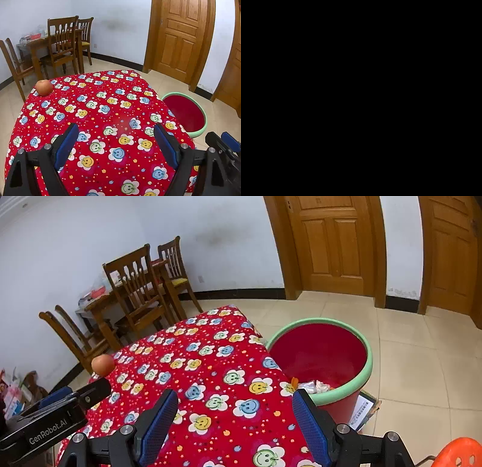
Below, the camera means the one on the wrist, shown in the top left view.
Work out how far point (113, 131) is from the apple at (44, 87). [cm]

That's roughly 31.6 centimetres.

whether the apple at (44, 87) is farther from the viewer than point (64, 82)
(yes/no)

No

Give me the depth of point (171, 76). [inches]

Maybe 70.6 inches.

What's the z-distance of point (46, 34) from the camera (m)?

About 1.285 metres.

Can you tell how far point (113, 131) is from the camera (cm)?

About 27.4 centimetres.

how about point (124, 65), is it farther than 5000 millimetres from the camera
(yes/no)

No

